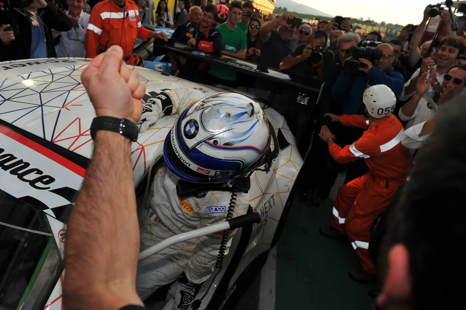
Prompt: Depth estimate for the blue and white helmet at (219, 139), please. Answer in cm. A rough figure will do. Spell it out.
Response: Ninety-seven centimetres

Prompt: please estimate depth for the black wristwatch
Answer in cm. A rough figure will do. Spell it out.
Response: Fifty-seven centimetres

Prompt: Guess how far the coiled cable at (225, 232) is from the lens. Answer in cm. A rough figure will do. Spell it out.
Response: Ninety-five centimetres

